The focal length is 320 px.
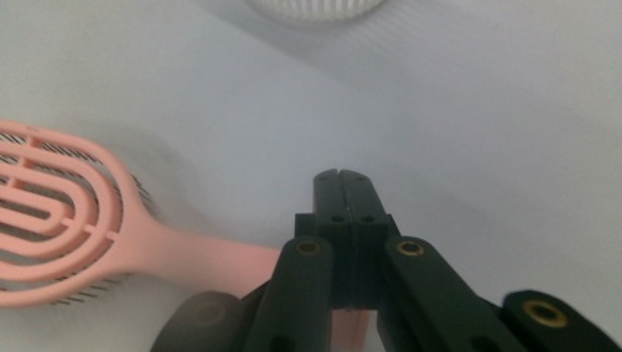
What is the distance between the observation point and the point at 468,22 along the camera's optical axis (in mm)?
197

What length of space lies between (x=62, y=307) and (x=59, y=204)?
5.4 cm

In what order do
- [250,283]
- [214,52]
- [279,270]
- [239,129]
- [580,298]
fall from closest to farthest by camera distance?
[279,270] < [250,283] < [580,298] < [239,129] < [214,52]

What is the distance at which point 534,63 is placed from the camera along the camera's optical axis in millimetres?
180

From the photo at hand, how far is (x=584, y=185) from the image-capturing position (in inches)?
5.93

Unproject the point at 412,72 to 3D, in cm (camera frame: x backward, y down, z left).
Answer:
(-18.6, -6.0, -6.0)

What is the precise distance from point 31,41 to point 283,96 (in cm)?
19.5

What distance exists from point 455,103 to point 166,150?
0.164m

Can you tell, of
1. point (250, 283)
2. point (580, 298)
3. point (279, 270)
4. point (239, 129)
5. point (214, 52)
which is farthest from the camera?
point (214, 52)

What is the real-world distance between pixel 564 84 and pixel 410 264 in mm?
176

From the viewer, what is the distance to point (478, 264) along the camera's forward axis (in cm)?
14.2

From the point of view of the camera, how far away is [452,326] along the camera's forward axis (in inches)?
1.83

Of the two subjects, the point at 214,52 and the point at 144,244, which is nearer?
the point at 144,244

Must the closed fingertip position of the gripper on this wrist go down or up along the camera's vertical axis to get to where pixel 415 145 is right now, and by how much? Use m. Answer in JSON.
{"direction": "up", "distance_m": 0.022}

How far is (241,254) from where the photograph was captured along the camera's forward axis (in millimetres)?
114

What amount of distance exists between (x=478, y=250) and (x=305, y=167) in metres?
0.091

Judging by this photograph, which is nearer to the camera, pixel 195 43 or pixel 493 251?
pixel 493 251

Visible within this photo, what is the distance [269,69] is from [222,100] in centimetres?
3.5

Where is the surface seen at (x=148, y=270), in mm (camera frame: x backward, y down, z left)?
(-130, 39, 66)

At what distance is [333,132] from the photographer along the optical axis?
0.576ft

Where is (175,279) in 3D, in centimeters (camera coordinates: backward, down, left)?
(-12.8, 4.2, 5.5)

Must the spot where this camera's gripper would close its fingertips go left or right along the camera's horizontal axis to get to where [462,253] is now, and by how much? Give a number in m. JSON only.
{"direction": "right", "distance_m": 0.060}

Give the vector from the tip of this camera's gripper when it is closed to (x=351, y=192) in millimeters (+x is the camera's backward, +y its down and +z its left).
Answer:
(24, -2, -2)

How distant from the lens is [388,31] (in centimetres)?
20.1

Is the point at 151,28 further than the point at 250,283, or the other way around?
the point at 151,28

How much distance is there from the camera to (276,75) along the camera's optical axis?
0.195 meters

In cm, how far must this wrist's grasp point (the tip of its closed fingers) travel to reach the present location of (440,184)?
7.2
